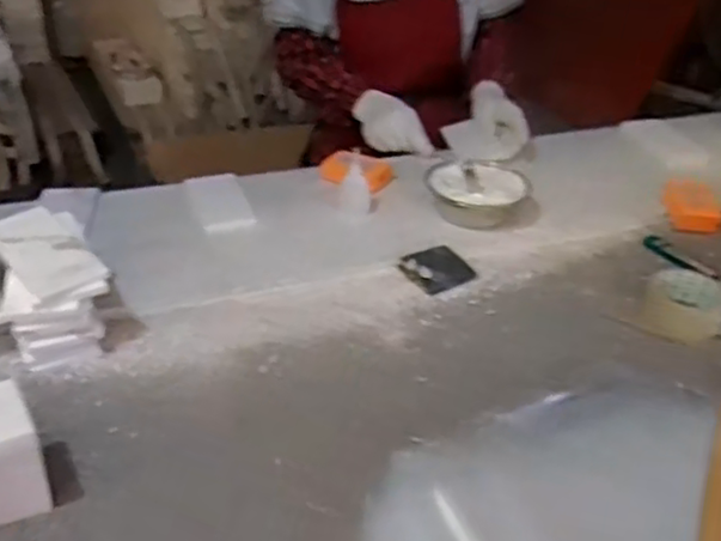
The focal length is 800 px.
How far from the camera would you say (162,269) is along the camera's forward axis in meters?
1.062

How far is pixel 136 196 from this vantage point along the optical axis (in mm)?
1194

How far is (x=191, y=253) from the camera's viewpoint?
1.106 metres

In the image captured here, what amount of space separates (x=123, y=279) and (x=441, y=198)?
0.466m

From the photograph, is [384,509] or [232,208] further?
[232,208]

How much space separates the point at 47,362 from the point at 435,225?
568 mm

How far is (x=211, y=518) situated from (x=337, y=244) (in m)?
0.514

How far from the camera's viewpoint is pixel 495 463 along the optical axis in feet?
2.421

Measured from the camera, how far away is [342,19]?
152.1 cm

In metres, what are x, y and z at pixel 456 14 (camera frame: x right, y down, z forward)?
(0.181, -0.483, 1.521)

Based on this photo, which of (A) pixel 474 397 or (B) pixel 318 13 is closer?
(A) pixel 474 397

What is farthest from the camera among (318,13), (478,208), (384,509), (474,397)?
(318,13)

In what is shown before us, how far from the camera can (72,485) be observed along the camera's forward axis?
0.737 metres

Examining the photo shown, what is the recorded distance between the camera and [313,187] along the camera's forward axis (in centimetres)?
124.8

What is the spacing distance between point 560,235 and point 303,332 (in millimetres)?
445

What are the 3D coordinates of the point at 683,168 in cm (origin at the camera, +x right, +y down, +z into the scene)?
(54.9, -17.4, 136.9)

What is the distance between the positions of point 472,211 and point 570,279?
6.86 inches

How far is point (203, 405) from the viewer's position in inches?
32.63

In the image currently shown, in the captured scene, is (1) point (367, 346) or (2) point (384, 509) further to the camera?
(1) point (367, 346)

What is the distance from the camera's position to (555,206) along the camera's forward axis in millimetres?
1276

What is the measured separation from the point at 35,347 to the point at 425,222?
0.570 meters

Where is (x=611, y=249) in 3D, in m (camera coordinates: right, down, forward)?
(0.358, -0.030, 1.146)

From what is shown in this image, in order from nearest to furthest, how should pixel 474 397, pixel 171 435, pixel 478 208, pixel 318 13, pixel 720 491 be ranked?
pixel 720 491
pixel 171 435
pixel 474 397
pixel 478 208
pixel 318 13
